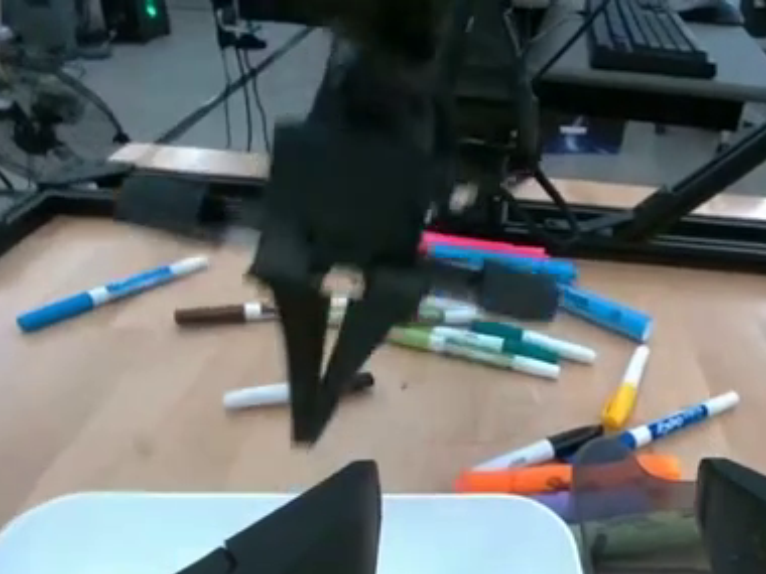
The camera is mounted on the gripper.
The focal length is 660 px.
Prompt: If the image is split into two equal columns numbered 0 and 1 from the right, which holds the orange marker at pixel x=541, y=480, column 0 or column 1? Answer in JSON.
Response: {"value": "column 0"}

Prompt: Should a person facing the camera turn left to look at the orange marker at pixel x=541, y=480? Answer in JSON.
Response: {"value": "yes"}

